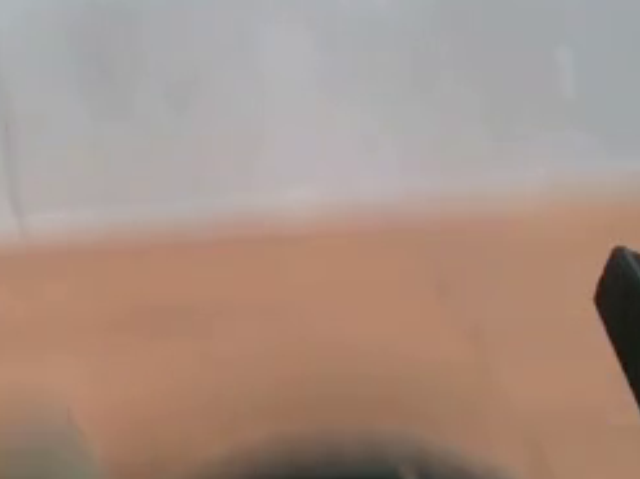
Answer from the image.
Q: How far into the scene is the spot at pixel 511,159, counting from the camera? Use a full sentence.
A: From where the picture was taken, the spot at pixel 511,159 is about 80.2 cm away.
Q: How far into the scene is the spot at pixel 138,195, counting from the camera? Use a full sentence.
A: From where the picture was taken, the spot at pixel 138,195 is about 71.6 cm away.
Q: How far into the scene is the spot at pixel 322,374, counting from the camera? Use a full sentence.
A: From where the picture was taken, the spot at pixel 322,374 is about 56.7 cm away.
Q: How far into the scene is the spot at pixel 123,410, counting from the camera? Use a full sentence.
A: From where the picture was taken, the spot at pixel 123,410 is about 51.0 cm away.
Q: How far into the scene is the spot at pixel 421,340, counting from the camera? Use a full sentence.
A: From where the picture was taken, the spot at pixel 421,340 is about 61.4 cm away.
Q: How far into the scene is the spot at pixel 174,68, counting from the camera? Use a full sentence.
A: From where the picture was taken, the spot at pixel 174,68 is about 66.2 cm away.
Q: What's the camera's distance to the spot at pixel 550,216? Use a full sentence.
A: The spot at pixel 550,216 has a depth from the camera of 79.3 cm.
